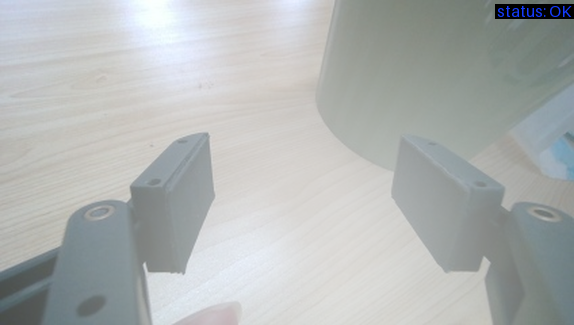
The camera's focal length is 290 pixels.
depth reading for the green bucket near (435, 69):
171 millimeters.
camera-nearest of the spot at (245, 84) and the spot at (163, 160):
The spot at (163, 160).
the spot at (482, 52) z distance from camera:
155 millimeters.
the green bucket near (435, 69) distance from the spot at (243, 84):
174 millimeters.
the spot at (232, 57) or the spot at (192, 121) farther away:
The spot at (232, 57).
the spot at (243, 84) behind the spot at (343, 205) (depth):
65 millimeters.
